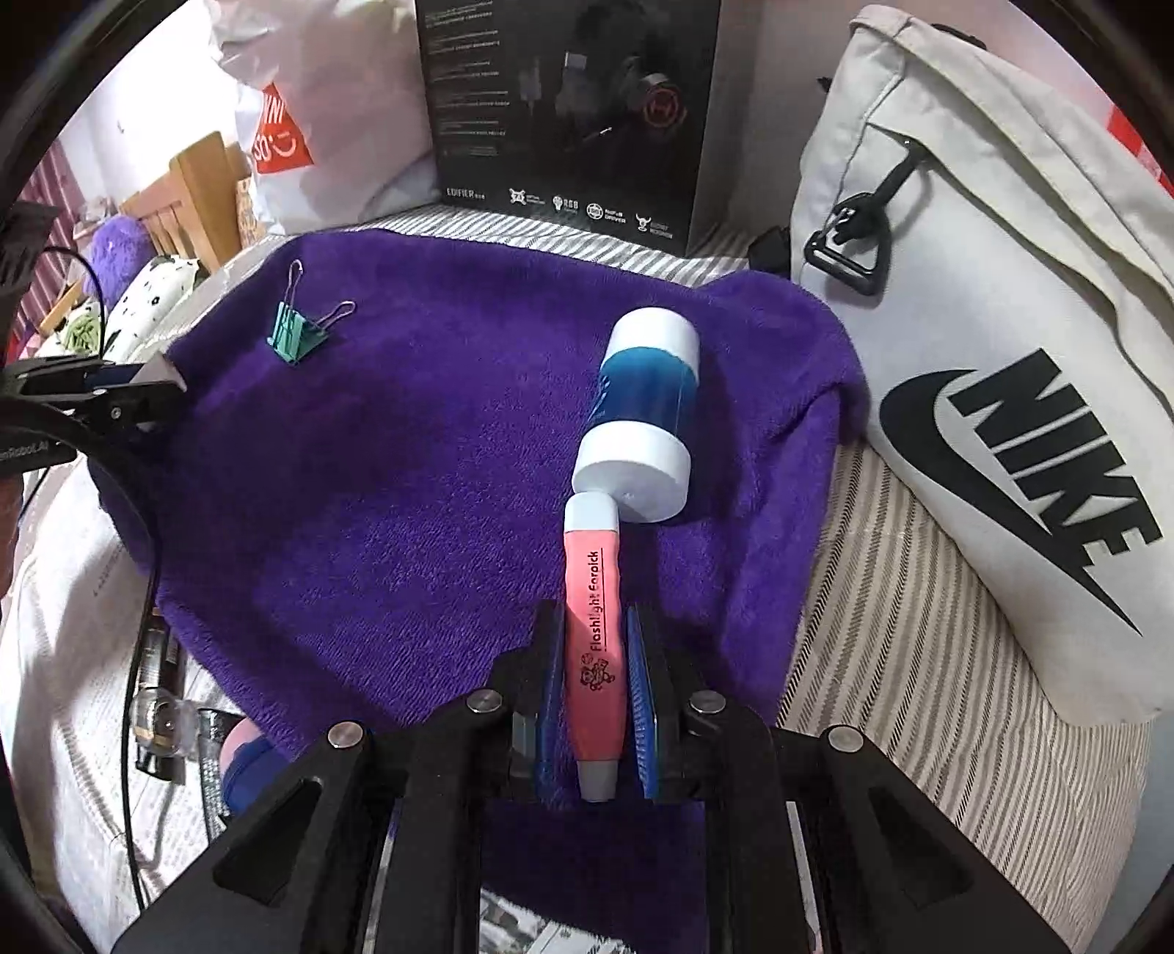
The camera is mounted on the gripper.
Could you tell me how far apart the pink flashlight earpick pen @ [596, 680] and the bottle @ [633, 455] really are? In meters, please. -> 0.062 m.
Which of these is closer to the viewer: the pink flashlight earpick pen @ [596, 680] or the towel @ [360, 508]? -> The pink flashlight earpick pen.
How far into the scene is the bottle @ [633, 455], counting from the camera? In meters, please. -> 0.126 m.
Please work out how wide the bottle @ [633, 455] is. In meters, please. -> 0.031 m.
